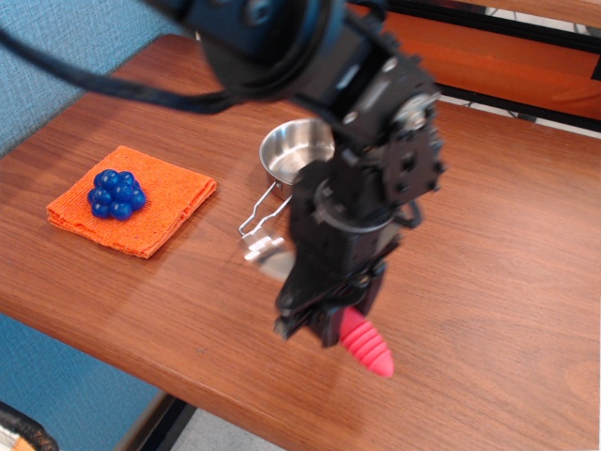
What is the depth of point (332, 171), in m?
0.27
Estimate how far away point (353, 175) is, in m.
0.26
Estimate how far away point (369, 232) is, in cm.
27.4
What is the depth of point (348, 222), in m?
0.27
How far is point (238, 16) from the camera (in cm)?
14.7
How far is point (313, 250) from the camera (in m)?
0.32
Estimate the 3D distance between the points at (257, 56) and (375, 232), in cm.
13.5
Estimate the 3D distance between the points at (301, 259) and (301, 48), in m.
0.17
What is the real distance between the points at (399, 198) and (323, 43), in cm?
11.5
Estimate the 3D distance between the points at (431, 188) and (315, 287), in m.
0.08
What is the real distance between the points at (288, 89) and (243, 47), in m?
0.02
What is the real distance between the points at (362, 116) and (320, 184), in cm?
8.7
